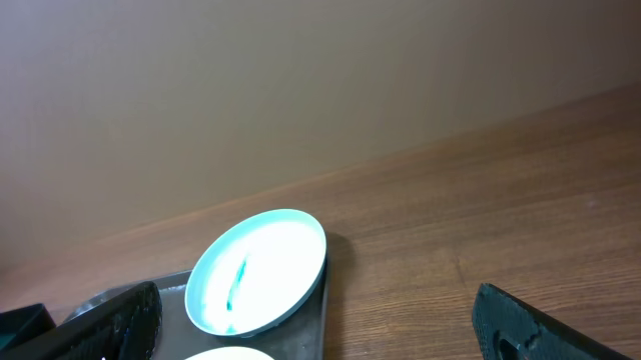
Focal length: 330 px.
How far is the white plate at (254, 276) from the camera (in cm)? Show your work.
True size ~ 17.7 cm
Edges: (201, 329), (313, 218)
Size in pixels = sqrt((313 - 201)**2 + (329 - 218)**2) = 158 px
Depth = focal length * true size / size in pixels = 330 * 17.7 / 158 = 37.0 cm
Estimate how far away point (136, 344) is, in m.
0.082
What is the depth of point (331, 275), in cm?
37.4
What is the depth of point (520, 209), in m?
0.362
